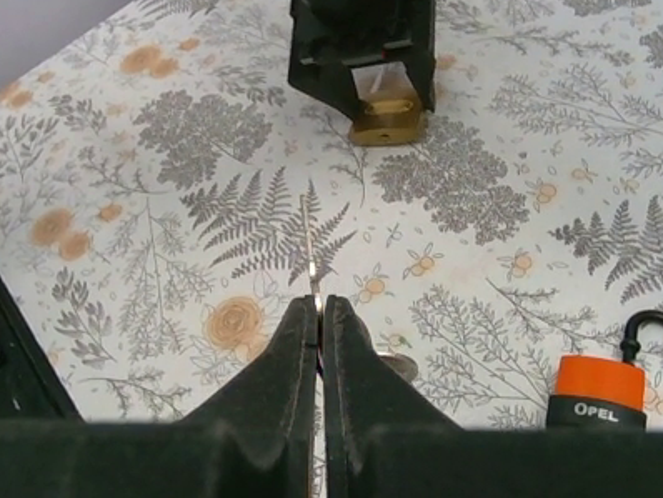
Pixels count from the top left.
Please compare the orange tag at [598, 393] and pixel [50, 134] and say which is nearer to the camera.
the orange tag at [598, 393]
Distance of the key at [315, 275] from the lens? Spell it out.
forty-five centimetres
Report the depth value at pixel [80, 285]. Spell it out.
fifty centimetres
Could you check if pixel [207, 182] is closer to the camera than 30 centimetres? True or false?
false
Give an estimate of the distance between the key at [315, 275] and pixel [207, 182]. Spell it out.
fourteen centimetres
